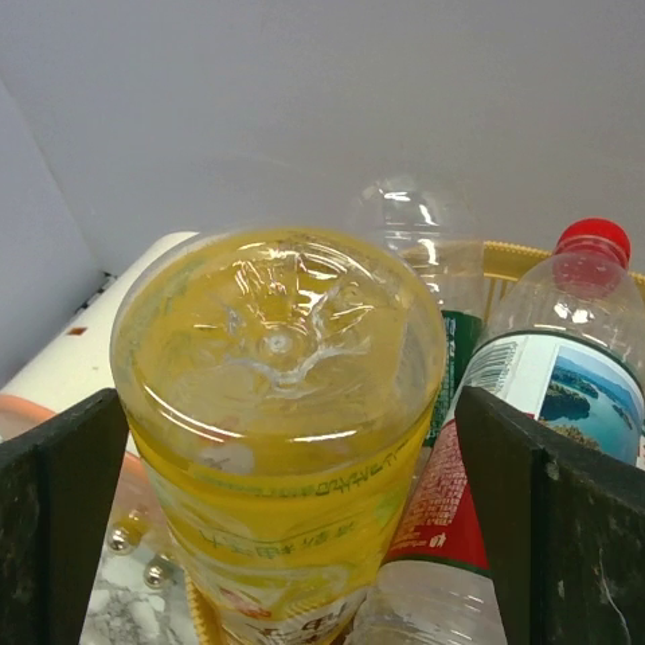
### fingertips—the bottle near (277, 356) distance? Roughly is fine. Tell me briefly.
The straight-line distance between the gripper tips and the bottle near (277, 356) is 3 centimetres.

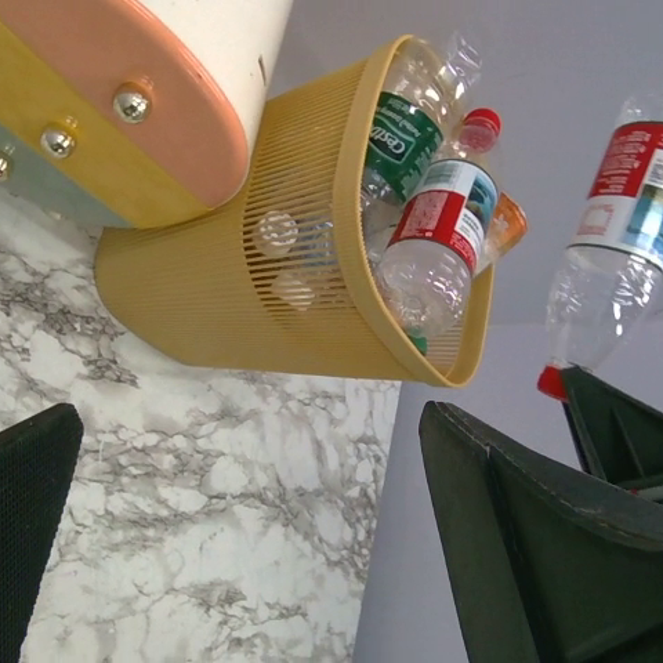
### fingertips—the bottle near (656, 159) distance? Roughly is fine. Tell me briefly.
The straight-line distance between the gripper tips and the bottle near (656, 159) is 38 centimetres.

